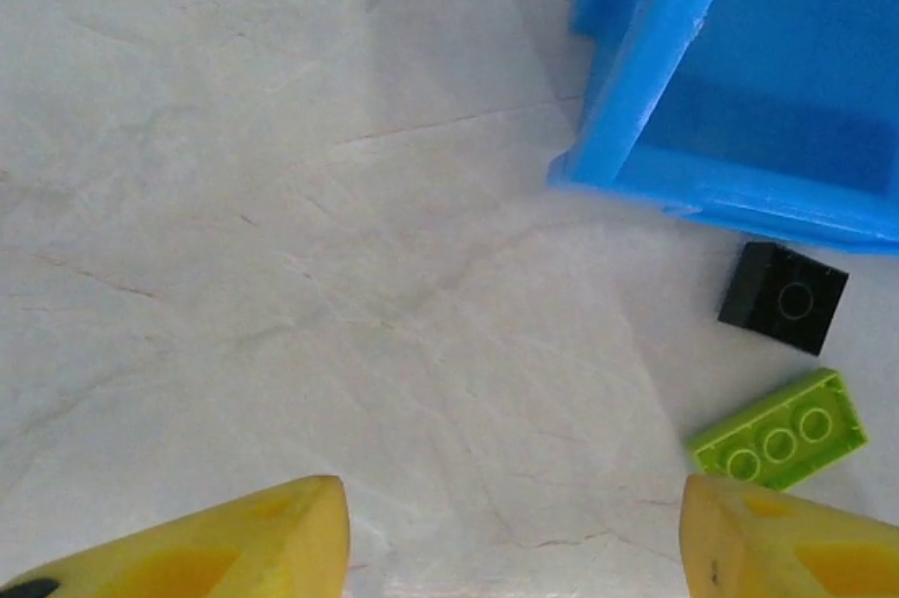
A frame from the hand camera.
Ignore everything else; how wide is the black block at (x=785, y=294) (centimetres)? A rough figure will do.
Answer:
4cm.
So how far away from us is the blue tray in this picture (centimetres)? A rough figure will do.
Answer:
24cm.
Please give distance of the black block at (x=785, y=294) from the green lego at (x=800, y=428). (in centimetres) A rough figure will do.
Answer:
5cm.
